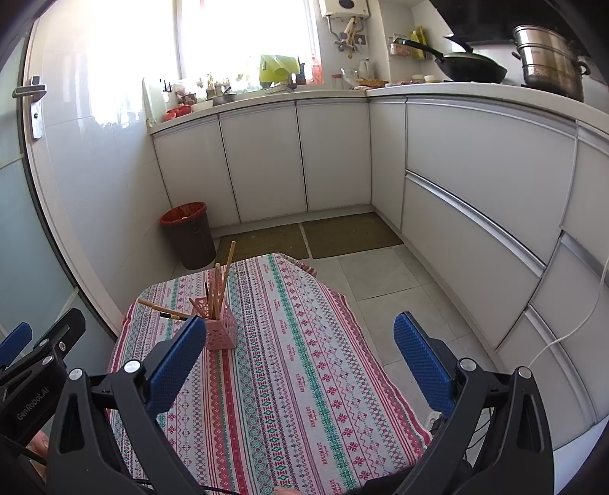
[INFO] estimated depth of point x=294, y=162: 121.2cm
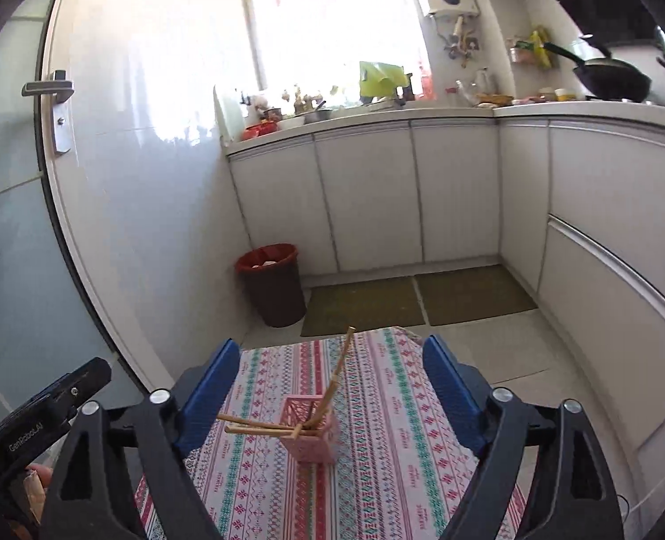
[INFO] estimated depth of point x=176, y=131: 74.0cm
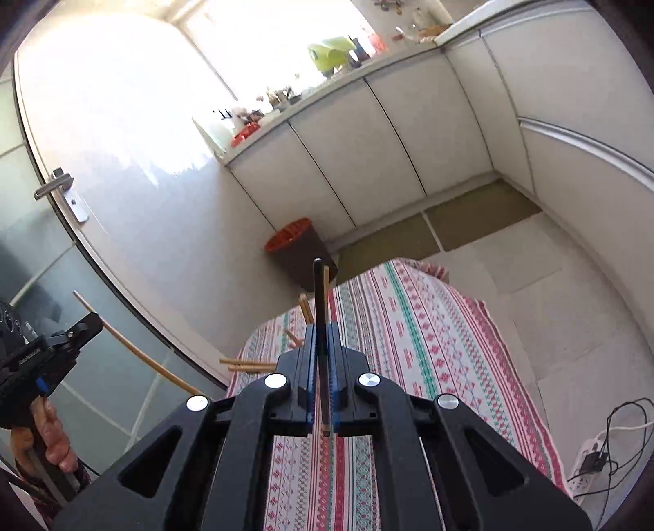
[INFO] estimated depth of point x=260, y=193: 124.9cm
